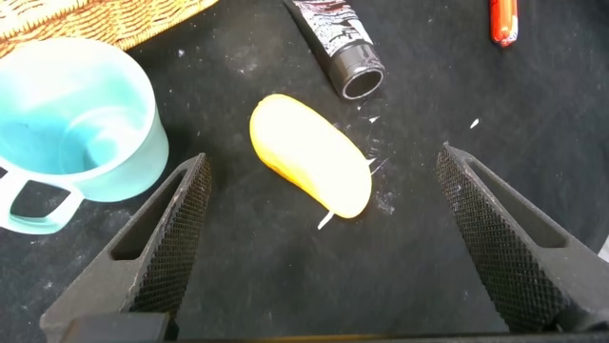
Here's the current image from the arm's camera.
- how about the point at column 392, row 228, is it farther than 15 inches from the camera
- nope
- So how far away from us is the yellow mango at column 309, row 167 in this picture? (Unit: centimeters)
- 23.6 centimeters
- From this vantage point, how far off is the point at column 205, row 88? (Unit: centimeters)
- 27.6 centimeters
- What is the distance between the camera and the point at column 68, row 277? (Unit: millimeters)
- 213 millimeters
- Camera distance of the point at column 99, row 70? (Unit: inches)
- 7.2 inches
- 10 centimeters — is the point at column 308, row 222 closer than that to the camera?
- nope
